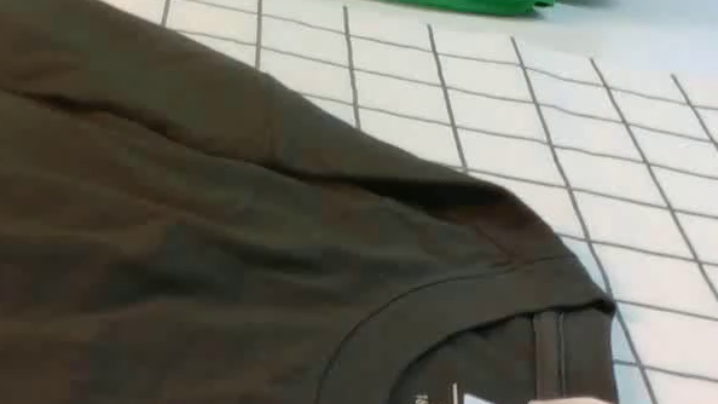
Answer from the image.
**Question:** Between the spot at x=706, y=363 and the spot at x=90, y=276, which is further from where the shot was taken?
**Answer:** The spot at x=706, y=363, I'd say.

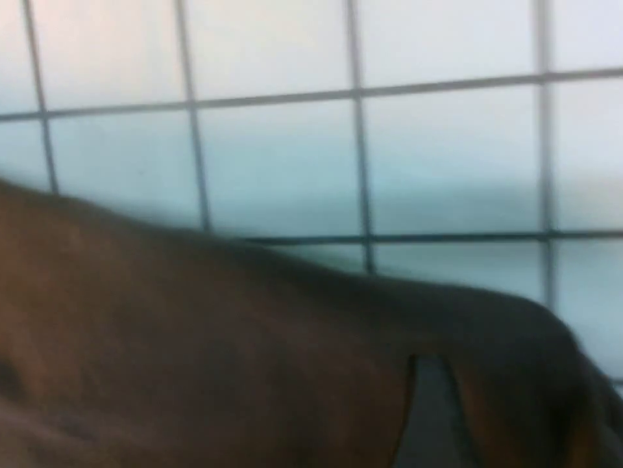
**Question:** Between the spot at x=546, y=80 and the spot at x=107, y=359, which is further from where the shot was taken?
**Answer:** The spot at x=107, y=359, I'd say.

